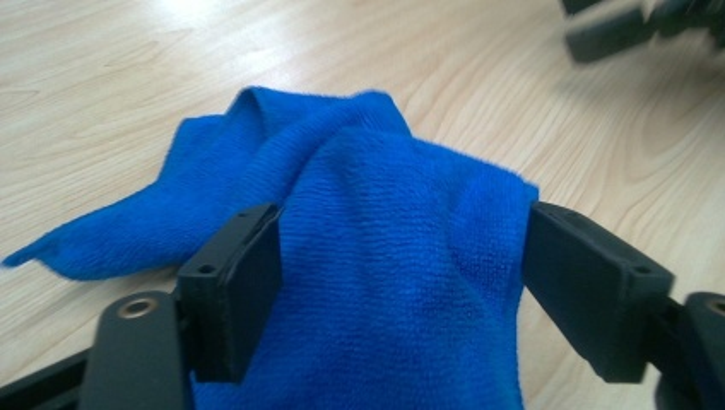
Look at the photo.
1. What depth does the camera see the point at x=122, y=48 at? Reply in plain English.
In camera coordinates, the point at x=122, y=48 has a depth of 0.241 metres.
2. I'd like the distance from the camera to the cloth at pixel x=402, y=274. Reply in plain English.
The cloth at pixel x=402, y=274 appears at a camera distance of 0.096 metres.
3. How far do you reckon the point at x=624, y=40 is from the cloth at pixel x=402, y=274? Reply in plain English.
The Euclidean distance from the point at x=624, y=40 to the cloth at pixel x=402, y=274 measures 0.210 metres.
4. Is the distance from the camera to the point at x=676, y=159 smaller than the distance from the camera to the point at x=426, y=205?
Nope.
